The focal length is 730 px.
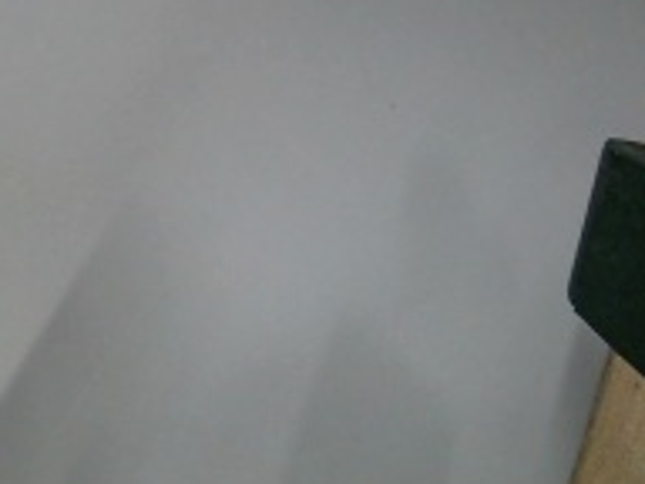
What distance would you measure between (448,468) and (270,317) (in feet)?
0.12

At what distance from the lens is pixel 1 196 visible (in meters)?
0.14

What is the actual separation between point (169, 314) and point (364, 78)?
0.06 metres

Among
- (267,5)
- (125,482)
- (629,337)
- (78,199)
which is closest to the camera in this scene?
(629,337)

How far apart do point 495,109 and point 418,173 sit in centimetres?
2.2

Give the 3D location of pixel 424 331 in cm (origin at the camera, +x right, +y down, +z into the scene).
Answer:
(1.6, 1.5, 13.1)

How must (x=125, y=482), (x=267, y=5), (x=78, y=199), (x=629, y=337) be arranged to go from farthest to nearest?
(x=267, y=5)
(x=78, y=199)
(x=125, y=482)
(x=629, y=337)

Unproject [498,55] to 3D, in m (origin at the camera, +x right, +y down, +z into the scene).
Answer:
(0.036, -0.039, 0.158)

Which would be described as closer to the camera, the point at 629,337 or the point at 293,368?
the point at 629,337

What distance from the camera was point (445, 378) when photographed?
12.8cm

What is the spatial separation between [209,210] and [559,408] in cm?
6.7

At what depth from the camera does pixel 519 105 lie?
15.3 centimetres

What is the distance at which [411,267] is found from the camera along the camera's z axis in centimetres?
13.6

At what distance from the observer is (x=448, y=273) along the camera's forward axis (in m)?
0.14

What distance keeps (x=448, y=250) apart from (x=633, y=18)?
70mm

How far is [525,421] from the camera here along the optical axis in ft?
0.41

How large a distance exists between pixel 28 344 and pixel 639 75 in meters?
0.13

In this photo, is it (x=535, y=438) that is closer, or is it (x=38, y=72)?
(x=535, y=438)

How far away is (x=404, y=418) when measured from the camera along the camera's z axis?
0.12 meters

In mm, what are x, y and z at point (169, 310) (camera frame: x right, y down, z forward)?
(-27, 12, 128)

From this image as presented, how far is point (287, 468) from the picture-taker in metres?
0.12

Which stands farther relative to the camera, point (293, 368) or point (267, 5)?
point (267, 5)

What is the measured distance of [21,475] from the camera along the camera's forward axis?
114mm
